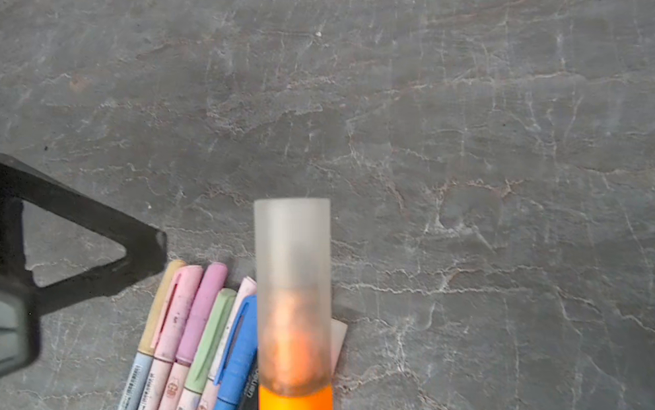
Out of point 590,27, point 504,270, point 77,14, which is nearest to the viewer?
point 504,270

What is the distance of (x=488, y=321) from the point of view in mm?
223

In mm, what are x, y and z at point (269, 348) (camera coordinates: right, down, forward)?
(-12, 27, 87)

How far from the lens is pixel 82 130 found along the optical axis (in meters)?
0.391

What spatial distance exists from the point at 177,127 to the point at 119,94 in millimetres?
85

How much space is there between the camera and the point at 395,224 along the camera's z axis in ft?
0.853

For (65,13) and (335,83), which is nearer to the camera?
(335,83)

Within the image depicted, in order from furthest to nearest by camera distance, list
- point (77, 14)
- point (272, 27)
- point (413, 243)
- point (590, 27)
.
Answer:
1. point (77, 14)
2. point (272, 27)
3. point (590, 27)
4. point (413, 243)

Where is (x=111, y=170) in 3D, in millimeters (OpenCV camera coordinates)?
(-179, -26, 357)

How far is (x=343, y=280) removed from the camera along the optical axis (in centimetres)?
25.6

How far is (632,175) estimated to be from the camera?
0.765 ft

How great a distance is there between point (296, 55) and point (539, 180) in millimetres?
188

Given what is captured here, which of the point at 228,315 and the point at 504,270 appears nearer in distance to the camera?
the point at 504,270

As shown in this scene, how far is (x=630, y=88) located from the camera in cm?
25.2

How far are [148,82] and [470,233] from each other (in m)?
0.294

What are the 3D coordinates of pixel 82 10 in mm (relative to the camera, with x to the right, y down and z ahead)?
(-261, -190, 470)

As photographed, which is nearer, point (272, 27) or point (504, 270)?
point (504, 270)

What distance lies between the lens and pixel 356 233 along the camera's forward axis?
10.46 inches

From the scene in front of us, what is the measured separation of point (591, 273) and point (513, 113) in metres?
0.093

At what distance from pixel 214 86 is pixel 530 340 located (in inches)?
10.86

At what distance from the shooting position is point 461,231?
0.811ft

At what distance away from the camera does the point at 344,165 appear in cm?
28.8

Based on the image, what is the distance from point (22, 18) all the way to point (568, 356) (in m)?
0.614
